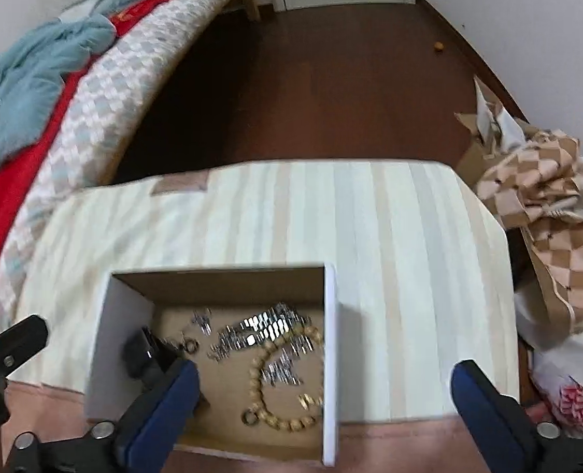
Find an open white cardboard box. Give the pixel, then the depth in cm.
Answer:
(333, 336), 16.9 cm

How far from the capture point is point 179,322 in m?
0.267

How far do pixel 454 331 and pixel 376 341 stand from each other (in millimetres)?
63

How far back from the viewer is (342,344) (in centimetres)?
23.2

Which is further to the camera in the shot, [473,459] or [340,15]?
[340,15]

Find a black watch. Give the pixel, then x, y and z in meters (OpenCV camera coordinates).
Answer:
[145,354], at (-0.110, 0.083, 0.207)

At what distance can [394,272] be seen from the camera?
253 mm

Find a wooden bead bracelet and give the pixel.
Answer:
[276, 423]

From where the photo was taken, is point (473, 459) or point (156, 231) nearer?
point (473, 459)

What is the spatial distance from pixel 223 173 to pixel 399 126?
32.20 inches

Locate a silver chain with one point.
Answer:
[259,328]

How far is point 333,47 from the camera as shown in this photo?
133.5cm

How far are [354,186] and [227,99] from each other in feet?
3.620

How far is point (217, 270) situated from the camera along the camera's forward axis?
210mm

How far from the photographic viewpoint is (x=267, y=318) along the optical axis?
25.1cm

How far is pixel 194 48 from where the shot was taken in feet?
5.333

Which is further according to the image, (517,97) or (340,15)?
(340,15)

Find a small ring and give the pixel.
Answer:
[192, 346]

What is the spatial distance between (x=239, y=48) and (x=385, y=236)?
163.8cm

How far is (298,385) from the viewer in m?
0.222

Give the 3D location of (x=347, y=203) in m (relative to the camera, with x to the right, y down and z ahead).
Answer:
(0.052, -0.032, 0.296)

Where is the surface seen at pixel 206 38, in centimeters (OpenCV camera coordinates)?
(-55.7, -125.0, 168.1)
